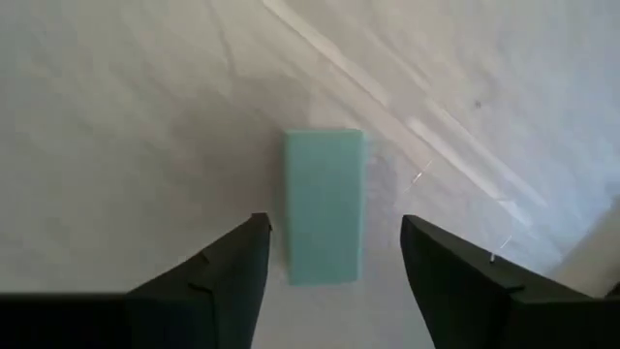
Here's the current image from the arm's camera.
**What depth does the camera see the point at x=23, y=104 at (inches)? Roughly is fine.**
5

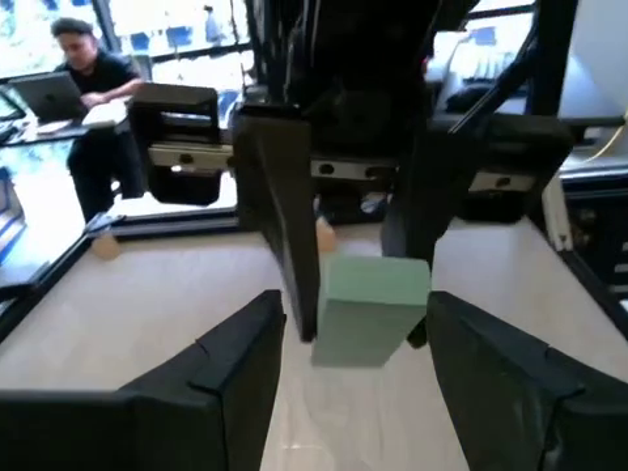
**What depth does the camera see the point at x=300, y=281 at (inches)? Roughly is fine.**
6

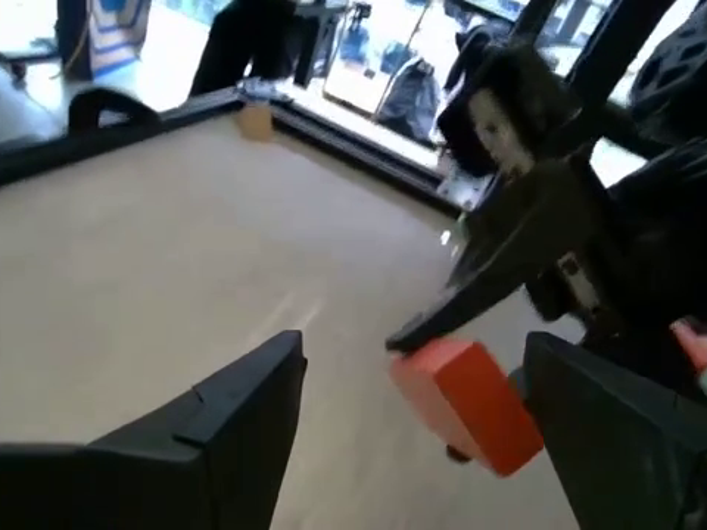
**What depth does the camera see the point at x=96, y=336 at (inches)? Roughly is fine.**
12

